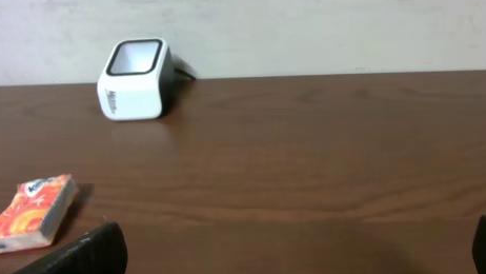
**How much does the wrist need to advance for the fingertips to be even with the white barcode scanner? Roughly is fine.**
38 centimeters

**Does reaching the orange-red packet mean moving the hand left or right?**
left

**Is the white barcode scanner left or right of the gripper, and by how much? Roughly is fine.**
left 22 centimeters

